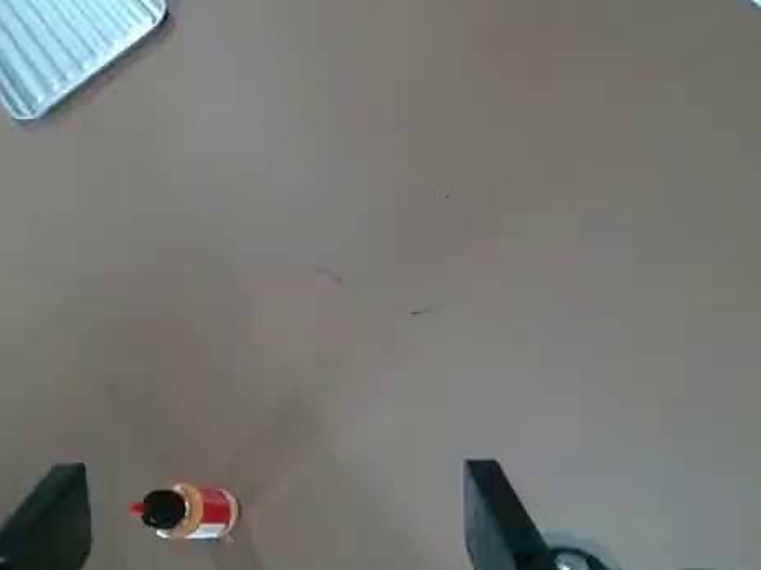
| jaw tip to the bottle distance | 266 millimetres |
